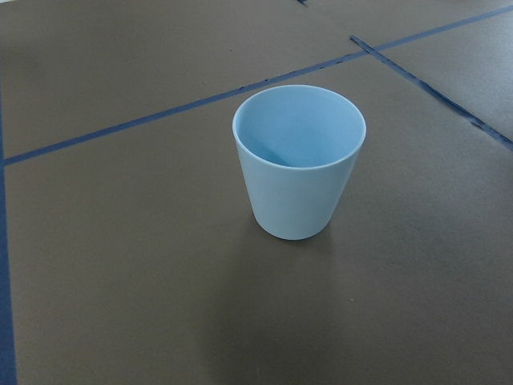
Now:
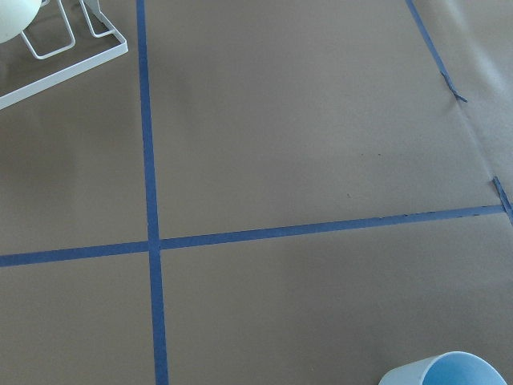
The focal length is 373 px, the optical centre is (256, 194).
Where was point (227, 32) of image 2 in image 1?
[76, 19]
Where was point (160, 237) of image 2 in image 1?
[5, 157]
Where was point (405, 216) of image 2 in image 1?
[266, 80]
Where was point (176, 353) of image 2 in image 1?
[19, 238]
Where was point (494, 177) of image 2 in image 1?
[352, 36]
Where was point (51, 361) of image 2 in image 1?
out of view
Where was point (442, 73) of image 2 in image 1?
out of view
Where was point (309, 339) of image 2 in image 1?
[174, 190]
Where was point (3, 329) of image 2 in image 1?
out of view
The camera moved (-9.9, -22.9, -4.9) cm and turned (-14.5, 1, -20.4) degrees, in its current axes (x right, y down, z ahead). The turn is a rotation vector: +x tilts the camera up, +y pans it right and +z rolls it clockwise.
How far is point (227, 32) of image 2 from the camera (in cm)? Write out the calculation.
In image 1: (76, 19)
Lens distortion: small
Corrected for the turn = (76, 19) rotated by (14.5, -1, 20.4) degrees = (138, -185)
Shift in y = -185 - 32 = -217 px
Pixels from centre = -185 - 194 = -379 px
Depth = (focal length × move down - pixels from centre × move ahead) / shift = (373 × (-22.9) - (-379) × (-4.9)) / (-217) = (-8541.7 - 1857.1) / (-217) = -10398.8 / (-217) = 47.9 cm
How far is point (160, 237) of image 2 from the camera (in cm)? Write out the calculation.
In image 1: (5, 157)
Lens distortion: small
Corrected for the turn = (5, 157) rotated by (14.5, -1, 20.4) degrees = (21, -41)
Shift in y = -41 - 237 = -278 px
Pixels from centre = -41 - 194 = -235 px
Depth = (focal length × move down - pixels from centre × move ahead) / shift = (373 × (-22.9) - (-235) × (-4.9)) / (-278) = (-8541.7 - 1151.5) / (-278) = -9693.2 / (-278) = 34.9 cm
